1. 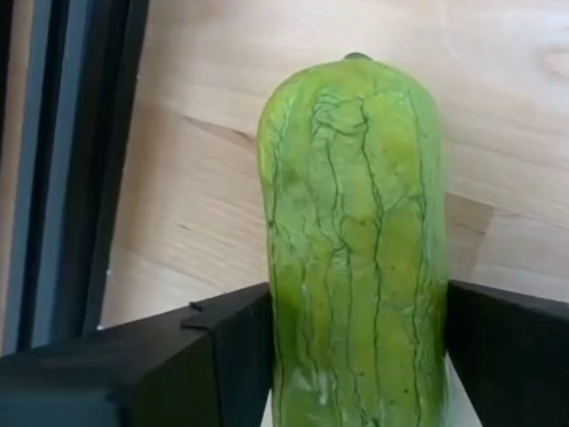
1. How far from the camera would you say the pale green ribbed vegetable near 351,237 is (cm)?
Roughly 8.4 cm.
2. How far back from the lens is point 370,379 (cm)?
Roughly 8.4 cm.
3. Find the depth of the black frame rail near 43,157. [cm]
Roughly 13.6 cm.
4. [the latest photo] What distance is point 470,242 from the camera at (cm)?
Roughly 10.1 cm.
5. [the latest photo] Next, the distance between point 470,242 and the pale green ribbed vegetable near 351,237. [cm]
Roughly 3.6 cm.
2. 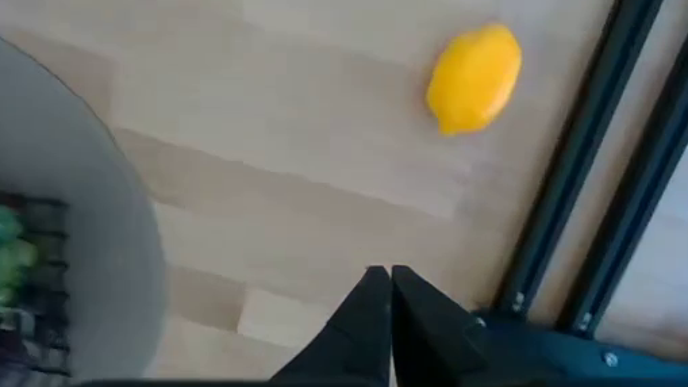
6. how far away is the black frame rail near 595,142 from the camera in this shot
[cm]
Roughly 29.3 cm.
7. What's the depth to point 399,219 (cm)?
Roughly 32.3 cm.
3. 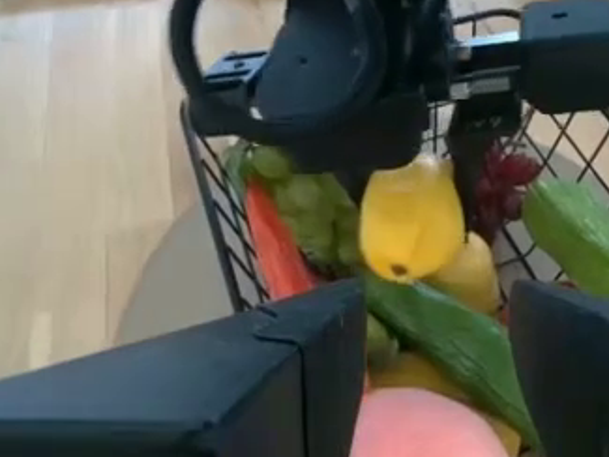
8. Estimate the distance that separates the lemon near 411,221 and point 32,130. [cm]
Roughly 37.6 cm.
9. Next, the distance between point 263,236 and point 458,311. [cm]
Roughly 11.3 cm.
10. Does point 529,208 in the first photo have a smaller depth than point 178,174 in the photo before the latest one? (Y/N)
Y.
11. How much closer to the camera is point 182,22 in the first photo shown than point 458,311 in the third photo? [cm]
17.6 cm.
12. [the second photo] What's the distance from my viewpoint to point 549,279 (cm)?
Roughly 32.9 cm.
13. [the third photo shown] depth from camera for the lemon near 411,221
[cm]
Roughly 27.2 cm.
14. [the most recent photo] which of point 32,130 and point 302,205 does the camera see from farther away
Point 32,130.
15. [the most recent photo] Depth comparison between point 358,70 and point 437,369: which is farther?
Point 437,369.
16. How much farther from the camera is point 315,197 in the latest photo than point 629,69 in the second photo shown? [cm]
6.8 cm.
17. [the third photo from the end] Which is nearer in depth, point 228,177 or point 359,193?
Point 359,193.
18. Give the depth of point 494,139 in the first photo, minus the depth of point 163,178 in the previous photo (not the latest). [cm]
-23.6 cm.
